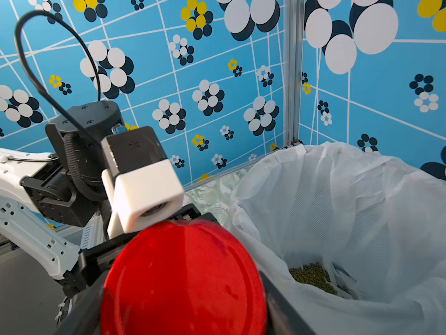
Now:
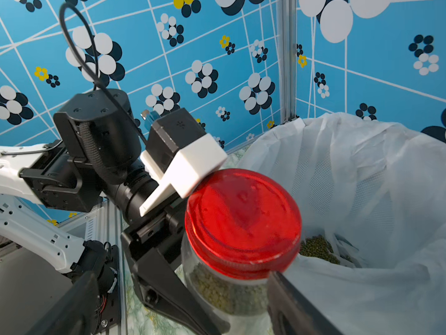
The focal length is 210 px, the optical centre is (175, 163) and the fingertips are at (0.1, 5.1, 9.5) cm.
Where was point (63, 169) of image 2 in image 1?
[62, 182]
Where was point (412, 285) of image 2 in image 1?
[406, 322]
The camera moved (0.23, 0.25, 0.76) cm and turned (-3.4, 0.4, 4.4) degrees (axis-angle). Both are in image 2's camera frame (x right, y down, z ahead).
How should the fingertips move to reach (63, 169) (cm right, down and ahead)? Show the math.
Same point in image 1: (62, 182)
Lens distortion: small
Corrected for the turn = (62, 182) rotated by (3.4, -0.4, -4.4) degrees = (62, 178)
Parallax in y = 178 - 169 = 9 px, too small to triangulate
Depth ≈ 24.1 cm
Right of the camera ≈ -13.0 cm
Down from the camera ≈ 0.6 cm
From the fingertips = (right, down, depth) - fingertips = (-13.0, 0.6, 24.1) - (0.1, 5.1, 9.5) = (-13.1, -4.5, 14.6) cm
Between the fingers? no
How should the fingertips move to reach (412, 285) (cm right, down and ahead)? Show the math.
Same point in image 1: (406, 322)
Lens distortion: small
Corrected for the turn = (406, 322) rotated by (3.4, -0.4, -4.4) degrees = (404, 285)
Parallax in x = 404 - 412 = -8 px, too small to triangulate
Depth ≈ 17.5 cm
Right of the camera ≈ 19.8 cm
Down from the camera ≈ 9.6 cm
From the fingertips = (right, down, depth) - fingertips = (19.8, 9.6, 17.5) - (0.1, 5.1, 9.5) = (19.7, 4.5, 8.0) cm
Between the fingers? no
